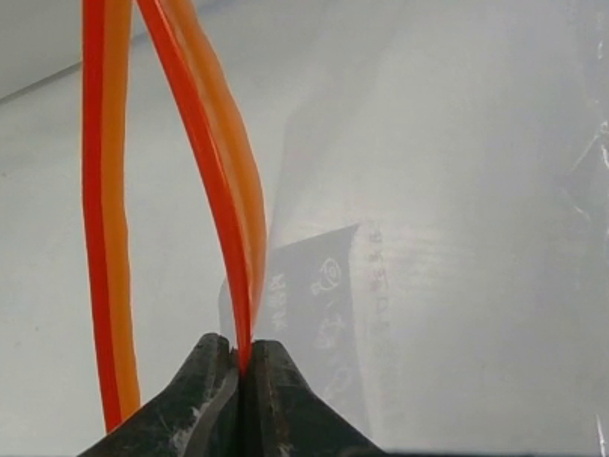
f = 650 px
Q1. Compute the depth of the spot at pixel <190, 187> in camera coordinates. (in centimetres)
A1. 36.9cm

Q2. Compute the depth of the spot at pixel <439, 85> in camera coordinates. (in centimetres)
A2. 33.1cm

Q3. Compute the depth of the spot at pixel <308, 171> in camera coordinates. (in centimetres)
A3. 34.7cm

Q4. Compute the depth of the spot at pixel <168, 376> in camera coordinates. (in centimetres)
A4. 35.7cm

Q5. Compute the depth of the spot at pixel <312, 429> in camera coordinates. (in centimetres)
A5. 8.7cm

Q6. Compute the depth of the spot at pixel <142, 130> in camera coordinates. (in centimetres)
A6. 38.8cm

